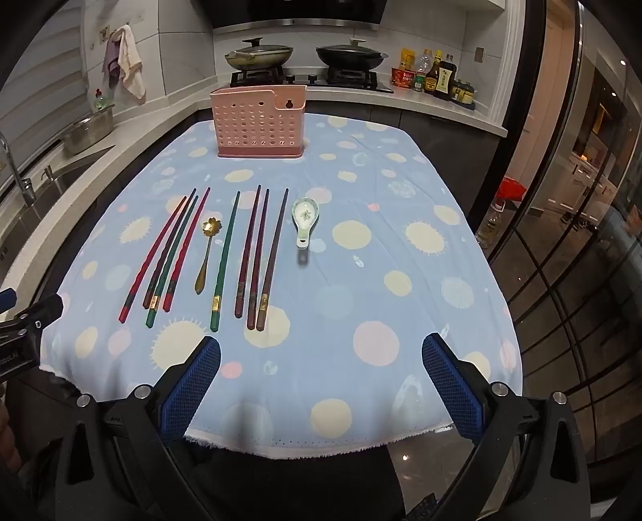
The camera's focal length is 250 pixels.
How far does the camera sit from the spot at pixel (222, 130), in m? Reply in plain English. Measured from the camera, the spot at pixel (222, 130) is 0.417 m away.
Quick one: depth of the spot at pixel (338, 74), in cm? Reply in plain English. The camera is separated from the spot at pixel (338, 74) by 88.5 cm.
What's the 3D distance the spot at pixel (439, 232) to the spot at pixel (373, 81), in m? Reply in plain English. Measured in 3D, the distance from the spot at pixel (439, 232) to the spot at pixel (373, 81) is 0.940 m.
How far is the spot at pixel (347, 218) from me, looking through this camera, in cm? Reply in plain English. The estimated depth of the spot at pixel (347, 218) from the camera is 34.4 cm.
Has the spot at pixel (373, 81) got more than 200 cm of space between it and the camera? No.
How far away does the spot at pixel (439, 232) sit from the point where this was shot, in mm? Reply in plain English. Looking through the camera, the spot at pixel (439, 232) is about 340 mm away.
